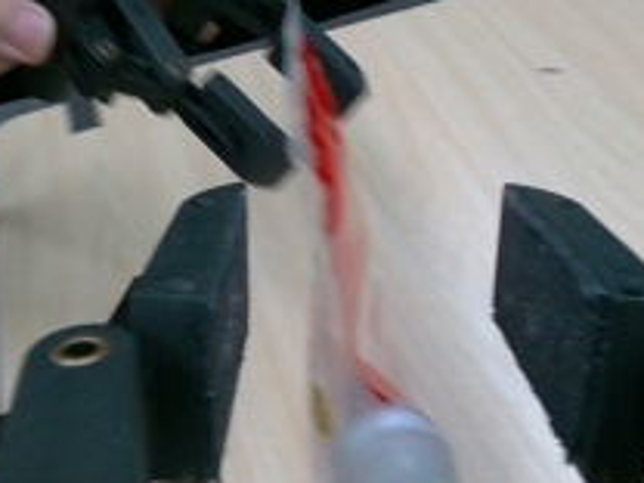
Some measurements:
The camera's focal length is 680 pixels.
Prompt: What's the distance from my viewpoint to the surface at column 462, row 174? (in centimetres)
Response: 40.5 centimetres

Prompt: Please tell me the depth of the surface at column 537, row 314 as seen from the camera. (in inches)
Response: 3.6 inches

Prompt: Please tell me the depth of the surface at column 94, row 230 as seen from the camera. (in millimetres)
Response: 394 millimetres

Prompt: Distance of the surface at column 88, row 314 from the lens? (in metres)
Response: 0.360 metres

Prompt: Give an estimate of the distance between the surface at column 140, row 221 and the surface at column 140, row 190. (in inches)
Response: 1.0 inches

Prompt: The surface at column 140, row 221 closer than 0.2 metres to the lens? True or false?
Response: false

